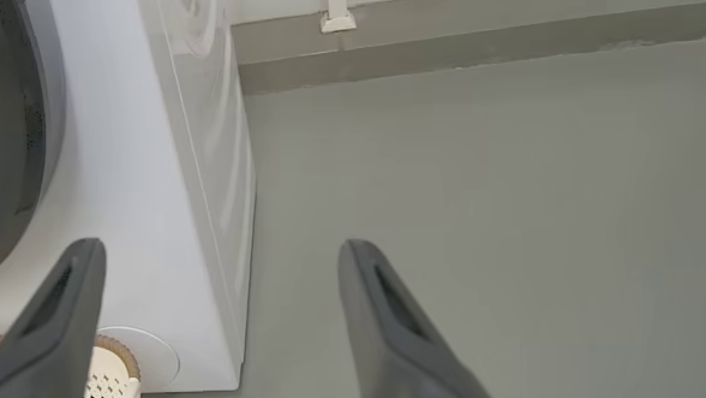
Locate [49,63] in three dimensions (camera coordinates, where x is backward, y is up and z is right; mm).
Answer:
(-374, 96, -208)

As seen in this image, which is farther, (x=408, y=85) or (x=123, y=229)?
(x=408, y=85)

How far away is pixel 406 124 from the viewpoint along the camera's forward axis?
1.163 meters

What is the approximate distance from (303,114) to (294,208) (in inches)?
12.61

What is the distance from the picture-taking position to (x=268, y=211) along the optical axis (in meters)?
0.958

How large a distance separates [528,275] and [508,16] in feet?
2.325

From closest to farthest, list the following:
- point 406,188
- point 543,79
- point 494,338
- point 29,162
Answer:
point 29,162 → point 494,338 → point 406,188 → point 543,79

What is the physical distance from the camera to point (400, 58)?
1309mm

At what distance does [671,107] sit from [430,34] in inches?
17.68

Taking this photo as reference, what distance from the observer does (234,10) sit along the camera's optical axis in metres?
1.424

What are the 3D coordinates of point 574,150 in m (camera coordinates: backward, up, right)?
(-1.046, 0.075, 0.339)

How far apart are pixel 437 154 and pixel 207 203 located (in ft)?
1.970

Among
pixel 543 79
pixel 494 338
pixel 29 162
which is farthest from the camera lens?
pixel 543 79

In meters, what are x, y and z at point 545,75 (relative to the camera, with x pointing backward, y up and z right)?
(-1.271, 0.240, 0.360)

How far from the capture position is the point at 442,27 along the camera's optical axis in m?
1.336

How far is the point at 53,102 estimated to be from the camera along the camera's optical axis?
384 mm

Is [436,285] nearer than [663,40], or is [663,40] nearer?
[436,285]

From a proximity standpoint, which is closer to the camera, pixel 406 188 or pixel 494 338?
pixel 494 338

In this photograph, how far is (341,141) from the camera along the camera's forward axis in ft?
3.704

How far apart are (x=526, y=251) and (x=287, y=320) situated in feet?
1.084

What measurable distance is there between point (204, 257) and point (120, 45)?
21.5 centimetres

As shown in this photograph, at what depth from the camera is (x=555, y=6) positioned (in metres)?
1.360

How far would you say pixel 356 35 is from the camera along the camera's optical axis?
4.415 ft
